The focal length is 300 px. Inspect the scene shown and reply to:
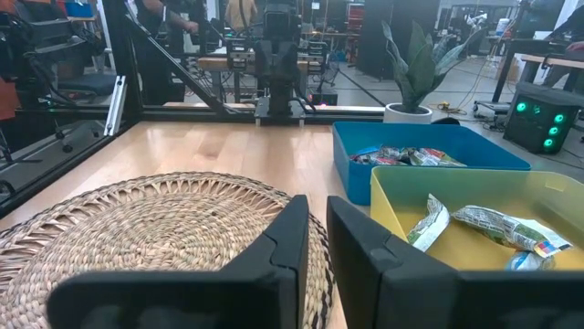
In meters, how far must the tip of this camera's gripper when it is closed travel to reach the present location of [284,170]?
0.411

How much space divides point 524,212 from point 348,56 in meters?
4.868

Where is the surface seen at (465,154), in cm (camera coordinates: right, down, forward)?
(31.8, -1.6, 53.1)

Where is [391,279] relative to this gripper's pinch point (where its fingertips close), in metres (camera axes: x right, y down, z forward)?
(0.009, 0.004, -0.053)

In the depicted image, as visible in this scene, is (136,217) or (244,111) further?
(244,111)

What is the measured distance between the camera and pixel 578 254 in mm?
343

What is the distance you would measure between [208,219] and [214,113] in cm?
43.3

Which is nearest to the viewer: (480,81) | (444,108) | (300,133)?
(300,133)

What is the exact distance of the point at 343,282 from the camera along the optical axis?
0.283 feet

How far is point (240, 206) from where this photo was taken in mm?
404

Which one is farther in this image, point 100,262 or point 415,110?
point 415,110

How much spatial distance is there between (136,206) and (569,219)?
1.823ft

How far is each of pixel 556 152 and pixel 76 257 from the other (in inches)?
157.68

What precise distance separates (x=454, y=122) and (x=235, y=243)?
59.9 cm

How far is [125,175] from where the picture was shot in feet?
1.584

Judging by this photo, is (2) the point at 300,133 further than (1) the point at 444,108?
No

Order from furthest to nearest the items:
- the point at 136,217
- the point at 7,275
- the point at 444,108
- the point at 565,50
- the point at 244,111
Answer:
the point at 444,108, the point at 565,50, the point at 244,111, the point at 136,217, the point at 7,275

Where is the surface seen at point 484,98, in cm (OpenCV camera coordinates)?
(295.7, -100.1, 445.9)

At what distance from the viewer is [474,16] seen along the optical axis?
403.5cm

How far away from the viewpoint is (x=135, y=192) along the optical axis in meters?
0.425

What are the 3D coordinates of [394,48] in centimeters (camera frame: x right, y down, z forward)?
(20.7, -23.0, 58.6)

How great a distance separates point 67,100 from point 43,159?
0.320 meters

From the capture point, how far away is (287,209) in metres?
0.090

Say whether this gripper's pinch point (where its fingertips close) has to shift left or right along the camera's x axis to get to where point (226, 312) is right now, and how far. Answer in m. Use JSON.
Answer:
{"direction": "left", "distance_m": 0.018}

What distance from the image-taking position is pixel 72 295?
0.033m

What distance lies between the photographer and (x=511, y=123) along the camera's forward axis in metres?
3.284

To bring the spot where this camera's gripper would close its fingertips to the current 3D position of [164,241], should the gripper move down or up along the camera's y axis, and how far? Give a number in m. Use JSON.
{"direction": "down", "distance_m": 0.071}
